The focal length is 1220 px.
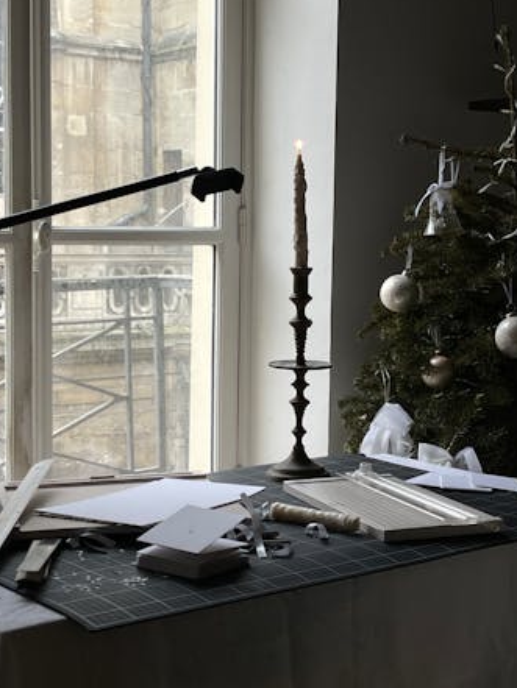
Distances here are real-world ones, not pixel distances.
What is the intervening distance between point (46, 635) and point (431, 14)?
6.74 ft

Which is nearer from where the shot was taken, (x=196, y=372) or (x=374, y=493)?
(x=374, y=493)

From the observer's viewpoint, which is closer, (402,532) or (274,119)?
(402,532)

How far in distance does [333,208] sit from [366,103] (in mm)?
260

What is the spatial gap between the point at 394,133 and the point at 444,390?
74cm

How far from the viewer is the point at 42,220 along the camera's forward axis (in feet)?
8.88

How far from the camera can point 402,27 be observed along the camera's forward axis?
2.87 m

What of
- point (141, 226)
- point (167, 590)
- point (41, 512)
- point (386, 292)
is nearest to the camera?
point (167, 590)

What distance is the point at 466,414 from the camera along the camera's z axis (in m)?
2.35

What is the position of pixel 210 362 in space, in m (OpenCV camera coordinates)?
(-0.12, 0.05, 3.02)

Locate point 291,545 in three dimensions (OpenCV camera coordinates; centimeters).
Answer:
(4, 27, 161)

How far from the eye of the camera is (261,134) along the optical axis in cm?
300

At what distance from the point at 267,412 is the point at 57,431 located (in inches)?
20.9

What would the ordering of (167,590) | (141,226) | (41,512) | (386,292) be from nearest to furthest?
(167,590) < (41,512) < (386,292) < (141,226)

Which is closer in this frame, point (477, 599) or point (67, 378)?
point (477, 599)

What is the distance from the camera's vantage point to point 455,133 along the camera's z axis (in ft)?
9.82

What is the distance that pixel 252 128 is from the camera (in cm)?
302

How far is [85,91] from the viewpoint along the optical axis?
2772 millimetres

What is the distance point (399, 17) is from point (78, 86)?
0.76m

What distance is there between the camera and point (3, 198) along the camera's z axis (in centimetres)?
269

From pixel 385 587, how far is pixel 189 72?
1714 millimetres

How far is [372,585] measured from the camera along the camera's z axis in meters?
1.53

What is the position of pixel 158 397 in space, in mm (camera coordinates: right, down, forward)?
(-241, 128, 2955)
